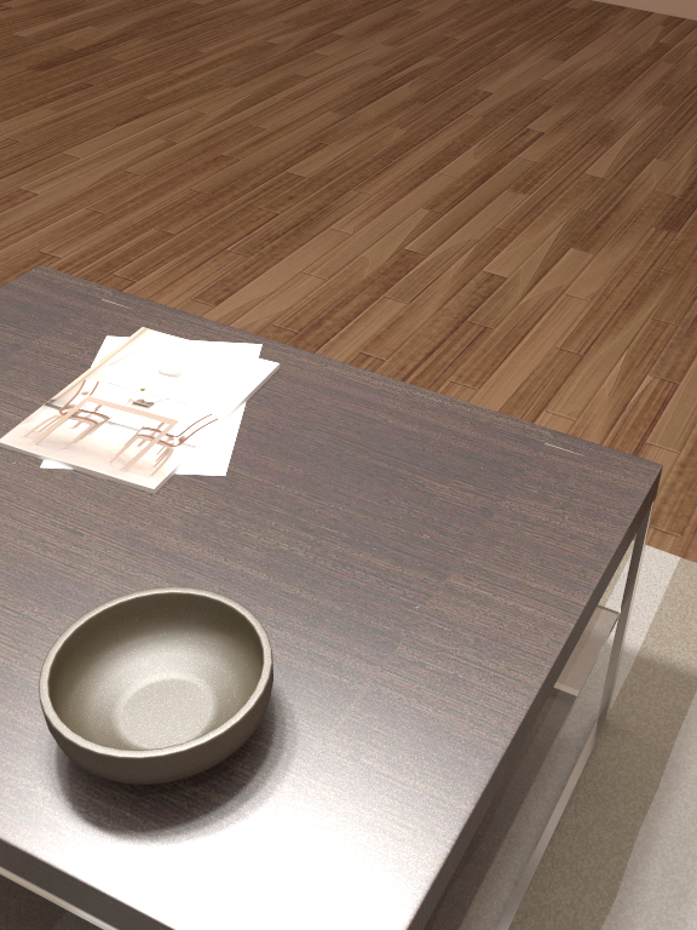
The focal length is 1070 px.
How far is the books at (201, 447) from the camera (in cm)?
153.9
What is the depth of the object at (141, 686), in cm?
107.1
